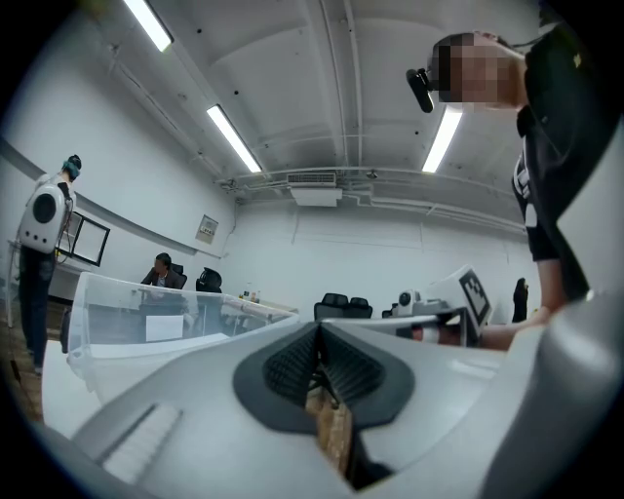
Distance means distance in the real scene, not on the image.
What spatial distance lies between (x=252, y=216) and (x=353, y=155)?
2.686 metres

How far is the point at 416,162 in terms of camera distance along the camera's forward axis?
2210 millimetres

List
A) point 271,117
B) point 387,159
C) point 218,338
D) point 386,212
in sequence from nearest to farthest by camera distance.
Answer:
1. point 218,338
2. point 271,117
3. point 387,159
4. point 386,212

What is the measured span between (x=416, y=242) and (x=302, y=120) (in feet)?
9.686

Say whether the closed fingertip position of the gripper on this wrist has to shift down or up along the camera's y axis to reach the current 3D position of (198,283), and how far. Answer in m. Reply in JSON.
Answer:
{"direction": "down", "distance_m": 0.331}

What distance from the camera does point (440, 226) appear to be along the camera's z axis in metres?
2.535

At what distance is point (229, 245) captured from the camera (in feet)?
10.968

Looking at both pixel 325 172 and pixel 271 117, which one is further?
pixel 325 172

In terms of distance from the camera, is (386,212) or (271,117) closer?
(271,117)

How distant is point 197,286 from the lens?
1.331 m

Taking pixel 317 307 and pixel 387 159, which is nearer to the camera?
pixel 317 307

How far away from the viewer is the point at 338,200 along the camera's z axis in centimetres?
314.2

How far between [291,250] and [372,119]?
8.991ft

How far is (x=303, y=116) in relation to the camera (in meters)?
1.754

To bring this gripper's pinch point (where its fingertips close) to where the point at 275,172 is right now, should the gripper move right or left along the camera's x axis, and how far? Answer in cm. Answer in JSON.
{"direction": "left", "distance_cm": 70.9}

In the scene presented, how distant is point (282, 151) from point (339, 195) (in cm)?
136.7

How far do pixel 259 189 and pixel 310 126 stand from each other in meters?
2.061

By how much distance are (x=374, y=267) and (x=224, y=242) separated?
3.464 meters

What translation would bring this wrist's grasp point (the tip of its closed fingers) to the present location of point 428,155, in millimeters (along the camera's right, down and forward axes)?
(1359, -1170, 1237)

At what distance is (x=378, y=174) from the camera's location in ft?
8.325

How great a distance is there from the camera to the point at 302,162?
104.23 inches

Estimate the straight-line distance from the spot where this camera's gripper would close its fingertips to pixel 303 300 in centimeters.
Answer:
274.4

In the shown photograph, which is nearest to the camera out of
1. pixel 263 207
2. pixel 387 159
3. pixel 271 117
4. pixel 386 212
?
pixel 271 117

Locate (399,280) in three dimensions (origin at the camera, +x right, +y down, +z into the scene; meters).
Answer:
(1.532, 0.607, 2.453)

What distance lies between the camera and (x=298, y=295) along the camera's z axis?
2711 mm

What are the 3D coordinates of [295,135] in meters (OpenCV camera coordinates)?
(-0.332, -1.870, 2.106)

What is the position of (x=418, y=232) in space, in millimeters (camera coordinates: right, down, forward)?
(2075, -299, 2603)
